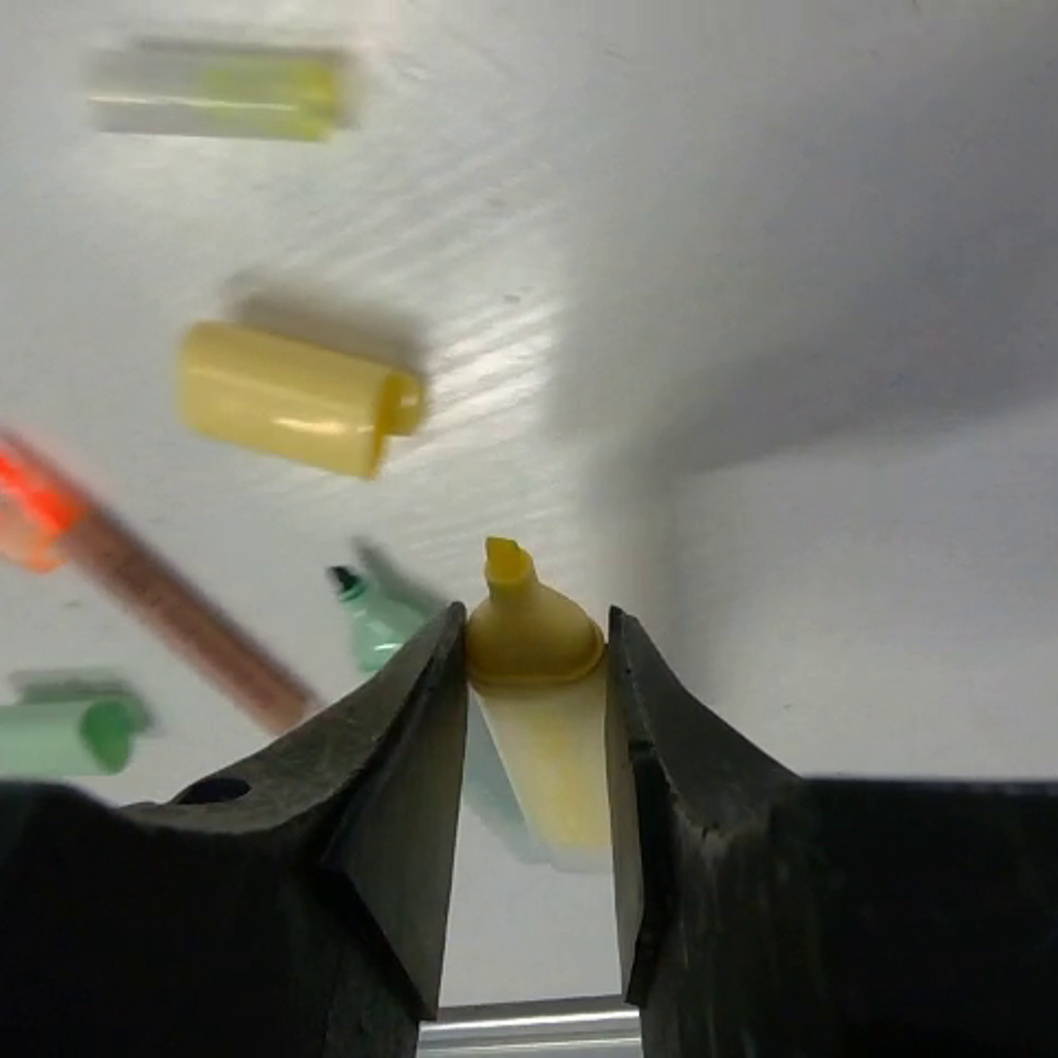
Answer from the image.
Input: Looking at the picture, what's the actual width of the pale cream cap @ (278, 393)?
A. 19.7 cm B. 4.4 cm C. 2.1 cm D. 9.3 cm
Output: C
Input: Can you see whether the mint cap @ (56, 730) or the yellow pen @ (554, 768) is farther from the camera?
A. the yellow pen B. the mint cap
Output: B
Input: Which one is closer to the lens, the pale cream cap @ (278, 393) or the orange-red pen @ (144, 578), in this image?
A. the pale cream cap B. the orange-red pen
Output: A
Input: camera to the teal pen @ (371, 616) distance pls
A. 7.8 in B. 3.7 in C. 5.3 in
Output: A
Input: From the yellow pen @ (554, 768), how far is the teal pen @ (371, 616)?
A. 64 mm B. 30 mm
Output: A
